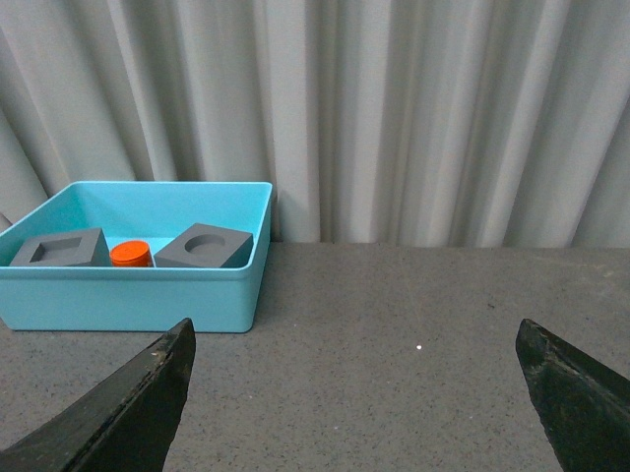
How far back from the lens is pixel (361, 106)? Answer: 55.2 cm, roughly.
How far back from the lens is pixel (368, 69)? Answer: 52.2 cm, roughly.
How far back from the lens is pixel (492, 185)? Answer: 62.6 cm, roughly.
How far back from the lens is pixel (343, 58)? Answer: 53.8 cm, roughly.
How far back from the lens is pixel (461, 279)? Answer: 56.5 cm, roughly.
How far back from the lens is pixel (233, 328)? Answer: 46.3 cm, roughly.
